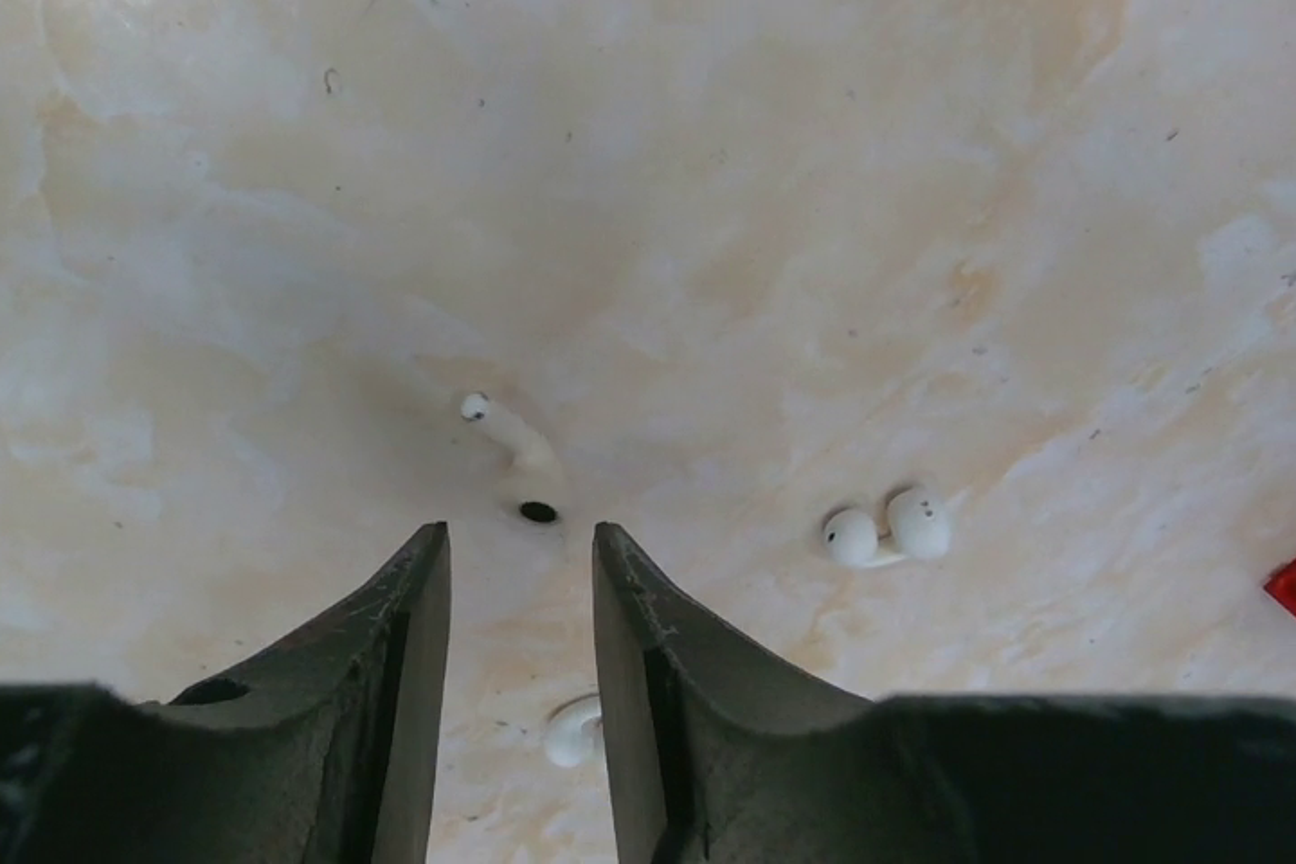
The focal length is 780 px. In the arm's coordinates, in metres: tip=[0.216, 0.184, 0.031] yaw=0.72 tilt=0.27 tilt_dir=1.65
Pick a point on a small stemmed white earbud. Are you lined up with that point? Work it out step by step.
Small stemmed white earbud: pixel (915, 513)
Going straight down, the gripper lands at: (508, 478)
Offset right in the picture ≈ 0.092 m
Offset up in the picture ≈ -0.012 m
Picture right, in the arm's axes = (cos(yaw), sin(yaw)) = (cos(0.72), sin(0.72)) = (0.752, 0.659)
Picture up, in the arm's axes = (-sin(yaw), cos(yaw)) = (-0.659, 0.752)
Move = offset right * picture right + offset up * picture up = 0.092 * (0.752, 0.659) + (-0.012) * (-0.659, 0.752) = (0.077, 0.052) m
New position = tip + move = (0.216, 0.184) + (0.077, 0.052) = (0.293, 0.236) m
Length of the move = sqrt(0.077^2 + 0.052^2) = 0.093 m
Lined up (within 0.02 m)? 0.093 >= 0.02, so no
